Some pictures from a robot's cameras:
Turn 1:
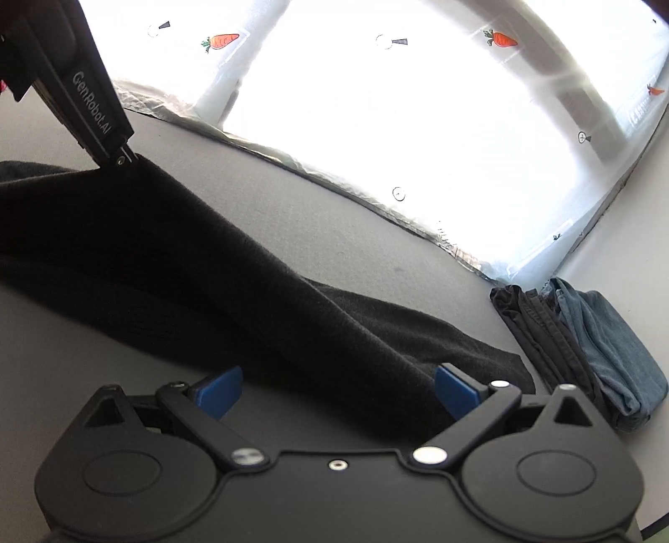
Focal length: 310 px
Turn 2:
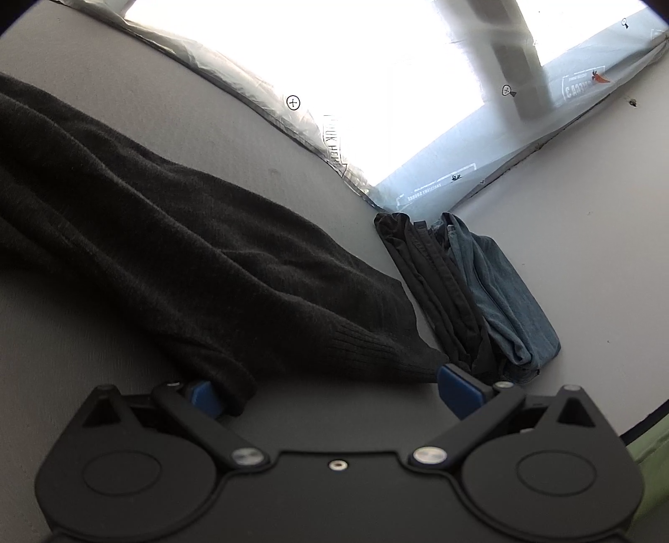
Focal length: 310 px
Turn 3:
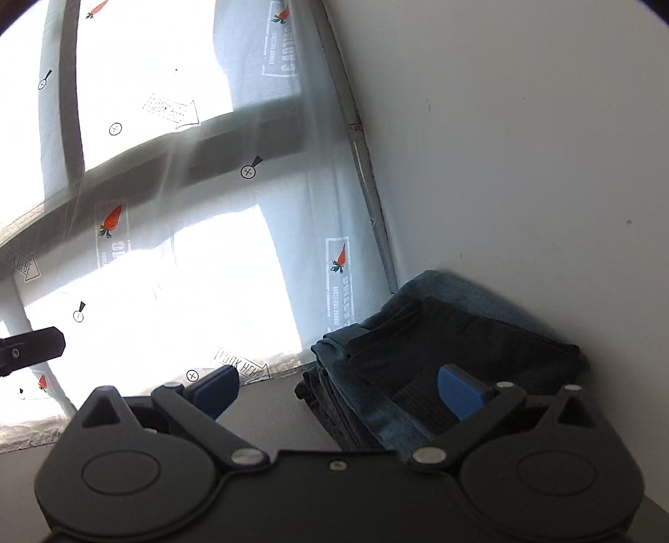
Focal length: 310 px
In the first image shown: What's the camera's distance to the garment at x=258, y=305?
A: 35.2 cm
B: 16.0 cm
B
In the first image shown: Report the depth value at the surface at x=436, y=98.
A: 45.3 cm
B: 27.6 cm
A
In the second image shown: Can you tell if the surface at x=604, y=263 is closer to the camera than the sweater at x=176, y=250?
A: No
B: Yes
A
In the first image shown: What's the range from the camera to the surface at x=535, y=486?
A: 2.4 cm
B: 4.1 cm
B
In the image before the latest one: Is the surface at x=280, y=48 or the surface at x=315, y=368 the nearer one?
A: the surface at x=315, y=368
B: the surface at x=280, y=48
A
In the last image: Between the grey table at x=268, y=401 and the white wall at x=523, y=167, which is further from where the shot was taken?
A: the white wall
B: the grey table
B
